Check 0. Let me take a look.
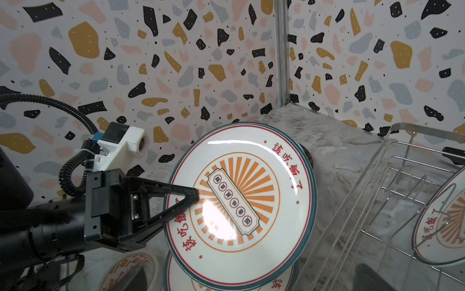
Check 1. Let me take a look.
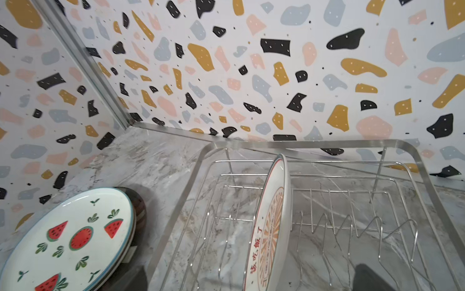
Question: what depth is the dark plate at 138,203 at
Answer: about 41.3 centimeters

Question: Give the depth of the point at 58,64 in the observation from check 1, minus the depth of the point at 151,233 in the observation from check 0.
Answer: 33.4 centimeters

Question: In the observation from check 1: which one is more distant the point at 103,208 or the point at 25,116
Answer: the point at 25,116

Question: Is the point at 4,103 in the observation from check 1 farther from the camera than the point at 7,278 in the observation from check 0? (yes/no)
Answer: yes

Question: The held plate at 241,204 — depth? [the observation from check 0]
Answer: about 24.6 centimeters

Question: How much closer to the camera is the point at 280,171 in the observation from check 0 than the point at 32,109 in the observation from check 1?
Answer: 30.5 centimeters

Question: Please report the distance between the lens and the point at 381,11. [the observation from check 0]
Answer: about 45.8 centimeters

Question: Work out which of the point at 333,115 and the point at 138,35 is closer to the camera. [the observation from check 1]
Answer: the point at 333,115

